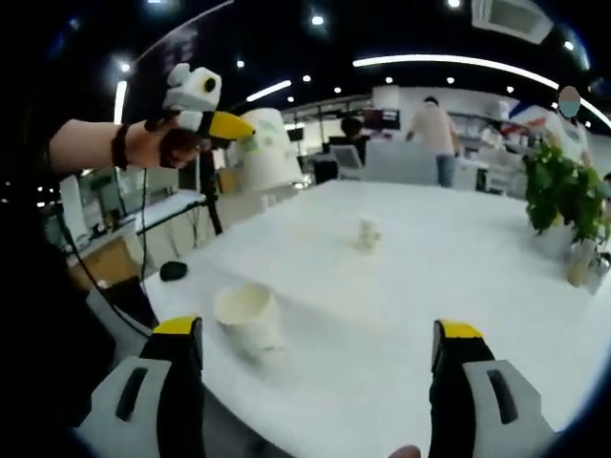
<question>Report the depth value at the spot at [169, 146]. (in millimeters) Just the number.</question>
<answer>217</answer>
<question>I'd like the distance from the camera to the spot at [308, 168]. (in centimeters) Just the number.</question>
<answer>539.3</answer>
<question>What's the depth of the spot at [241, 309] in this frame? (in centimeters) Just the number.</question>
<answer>20.3</answer>
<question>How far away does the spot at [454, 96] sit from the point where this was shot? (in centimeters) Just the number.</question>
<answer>314.0</answer>
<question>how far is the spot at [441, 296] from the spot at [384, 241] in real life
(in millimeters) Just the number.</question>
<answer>226</answer>
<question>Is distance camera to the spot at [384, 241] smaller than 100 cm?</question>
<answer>Yes.</answer>
